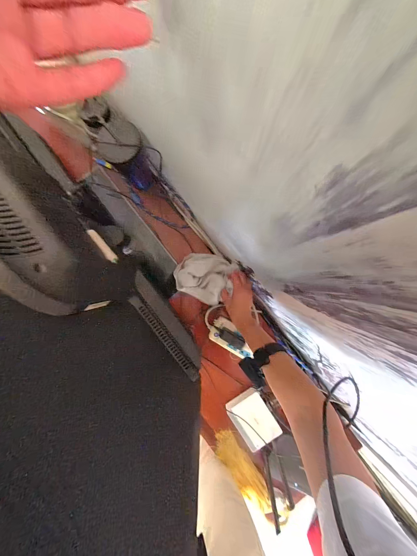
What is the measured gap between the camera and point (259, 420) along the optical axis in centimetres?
64.2

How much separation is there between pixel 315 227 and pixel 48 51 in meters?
0.203

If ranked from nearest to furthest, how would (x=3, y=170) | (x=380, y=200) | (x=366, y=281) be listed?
1. (x=380, y=200)
2. (x=366, y=281)
3. (x=3, y=170)

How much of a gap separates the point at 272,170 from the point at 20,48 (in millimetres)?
166

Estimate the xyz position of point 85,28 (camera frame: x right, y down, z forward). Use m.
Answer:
(-0.063, -0.128, 0.111)

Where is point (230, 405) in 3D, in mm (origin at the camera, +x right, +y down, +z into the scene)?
(67, 382, 647)

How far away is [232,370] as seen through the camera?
65.6 centimetres

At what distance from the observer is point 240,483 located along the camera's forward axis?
25.80 inches

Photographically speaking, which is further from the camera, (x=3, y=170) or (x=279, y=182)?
(x=3, y=170)

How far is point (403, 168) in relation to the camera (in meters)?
0.100

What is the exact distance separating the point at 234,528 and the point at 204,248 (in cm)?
68.2

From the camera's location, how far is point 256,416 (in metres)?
0.646

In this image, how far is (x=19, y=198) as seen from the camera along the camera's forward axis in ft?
0.882

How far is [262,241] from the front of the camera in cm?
31.1

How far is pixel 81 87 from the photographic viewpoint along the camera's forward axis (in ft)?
0.396

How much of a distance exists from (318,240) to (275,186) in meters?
0.063

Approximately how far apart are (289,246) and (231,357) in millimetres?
492

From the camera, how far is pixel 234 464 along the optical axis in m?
0.643

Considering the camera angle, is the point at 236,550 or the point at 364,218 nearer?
the point at 364,218

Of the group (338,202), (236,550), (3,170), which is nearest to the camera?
(338,202)

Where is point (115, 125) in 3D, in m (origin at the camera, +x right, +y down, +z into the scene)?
(-0.210, -0.344, 0.488)

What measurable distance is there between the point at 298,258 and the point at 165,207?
506mm

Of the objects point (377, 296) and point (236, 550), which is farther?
point (236, 550)
